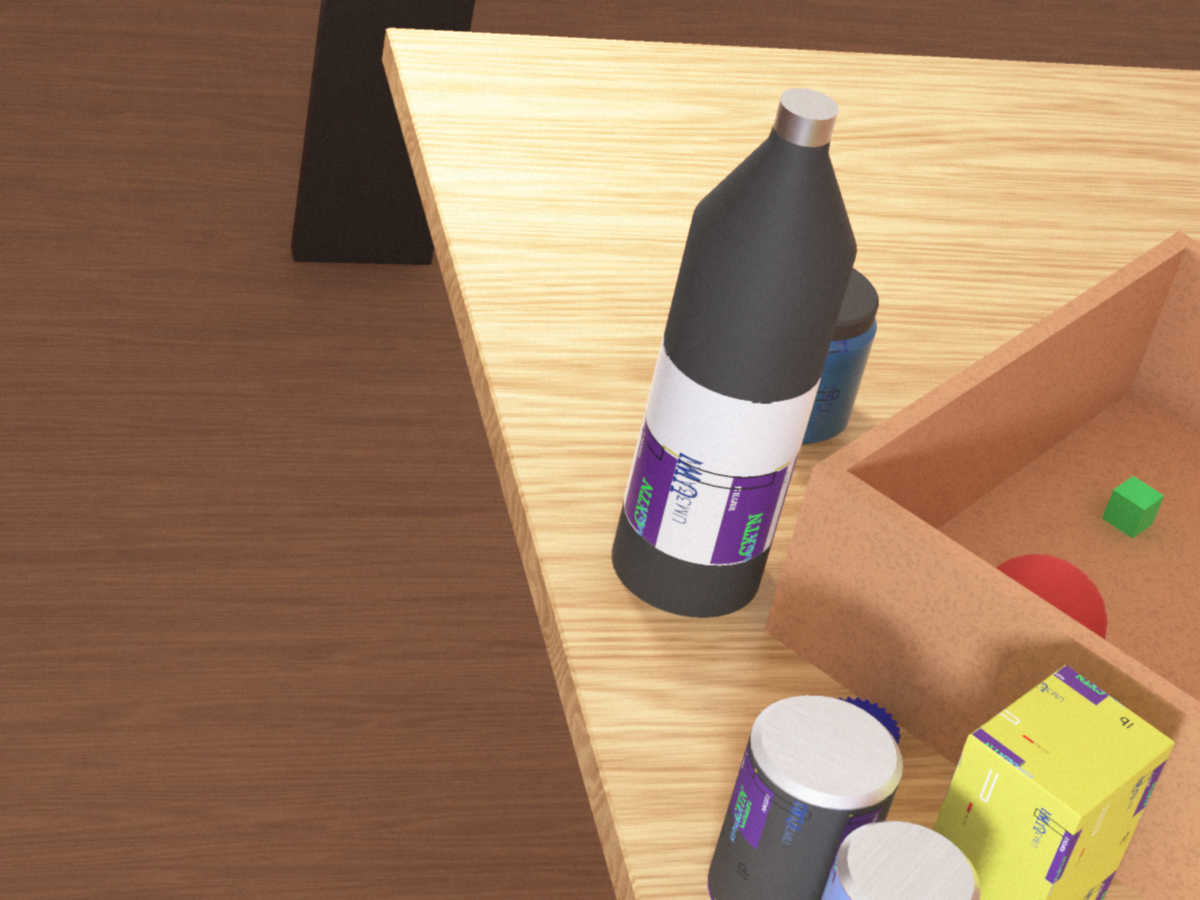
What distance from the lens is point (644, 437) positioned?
136.0 cm

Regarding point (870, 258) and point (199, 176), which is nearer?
point (870, 258)

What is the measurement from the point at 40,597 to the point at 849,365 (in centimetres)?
141.4

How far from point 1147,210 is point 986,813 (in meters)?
0.790

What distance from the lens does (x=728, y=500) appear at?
134.4cm

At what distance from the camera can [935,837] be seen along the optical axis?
3.682ft

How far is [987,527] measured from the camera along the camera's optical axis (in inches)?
59.27

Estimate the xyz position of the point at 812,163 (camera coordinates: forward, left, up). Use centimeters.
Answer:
(124.6, -10.7, 14.4)

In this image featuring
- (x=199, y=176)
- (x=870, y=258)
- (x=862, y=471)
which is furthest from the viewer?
(x=199, y=176)

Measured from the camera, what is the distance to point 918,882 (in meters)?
1.098

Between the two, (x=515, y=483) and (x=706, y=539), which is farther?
(x=515, y=483)

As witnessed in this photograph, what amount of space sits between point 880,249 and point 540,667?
110.1cm

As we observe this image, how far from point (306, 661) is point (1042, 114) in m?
1.110

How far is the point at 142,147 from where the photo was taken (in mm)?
3405

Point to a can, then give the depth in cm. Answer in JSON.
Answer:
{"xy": [802, 798], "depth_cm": 114.9}

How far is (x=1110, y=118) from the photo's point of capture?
1950mm

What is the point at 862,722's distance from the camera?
1.191m

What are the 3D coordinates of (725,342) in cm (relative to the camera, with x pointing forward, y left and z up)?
(128.3, -6.5, 5.6)
